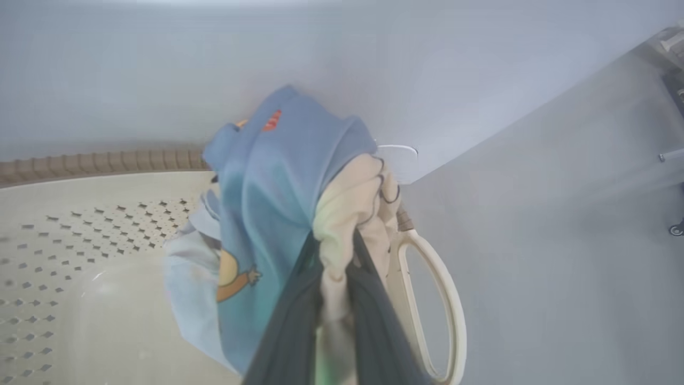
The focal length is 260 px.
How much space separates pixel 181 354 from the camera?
24.9cm

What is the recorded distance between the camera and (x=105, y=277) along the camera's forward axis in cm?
24.1

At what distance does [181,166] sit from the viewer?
0.170 metres

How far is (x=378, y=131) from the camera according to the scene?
190 mm

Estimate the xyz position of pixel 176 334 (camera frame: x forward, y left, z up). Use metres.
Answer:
(0.253, 0.165, -0.128)

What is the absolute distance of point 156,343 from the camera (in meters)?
0.245

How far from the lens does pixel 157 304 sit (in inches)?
10.00

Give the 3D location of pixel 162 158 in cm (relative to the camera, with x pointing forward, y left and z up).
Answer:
(16.5, 11.6, 3.1)

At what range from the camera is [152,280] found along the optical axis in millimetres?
258

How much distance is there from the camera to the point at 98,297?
23.6 cm

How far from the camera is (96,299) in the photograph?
0.235 metres

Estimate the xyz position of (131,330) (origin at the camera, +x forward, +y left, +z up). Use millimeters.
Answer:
(240, 202, -119)
